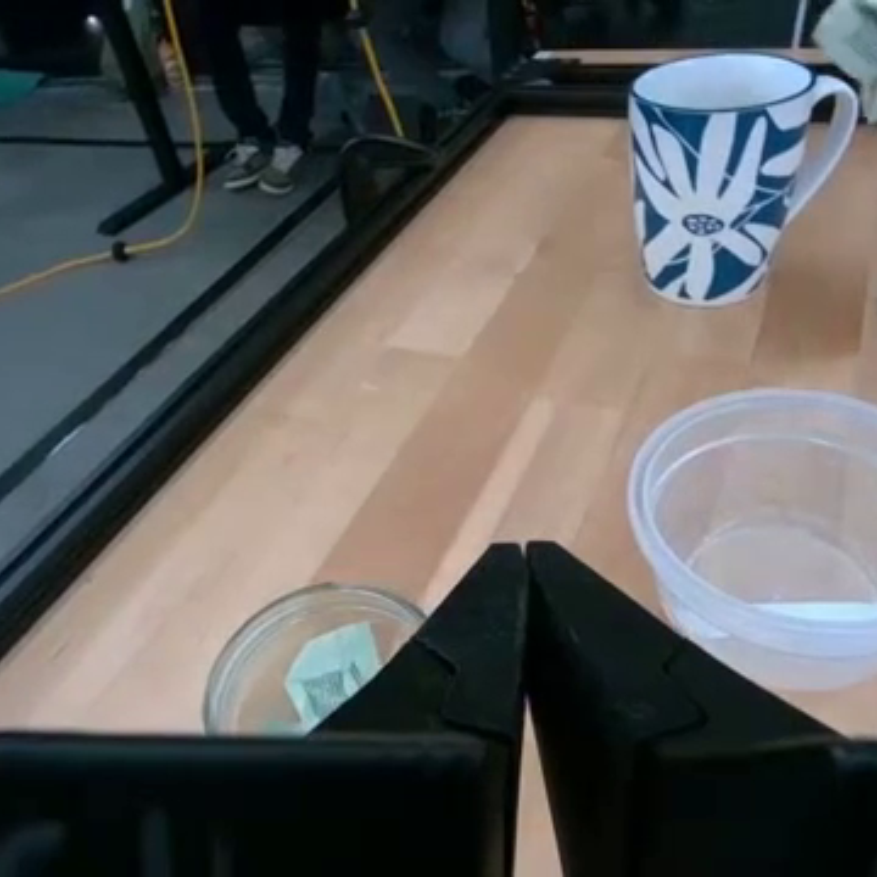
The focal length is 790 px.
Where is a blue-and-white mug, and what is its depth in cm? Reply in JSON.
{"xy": [727, 176], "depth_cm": 36.0}
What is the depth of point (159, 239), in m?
2.784
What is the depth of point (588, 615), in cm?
8.3
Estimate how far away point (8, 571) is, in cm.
31.2
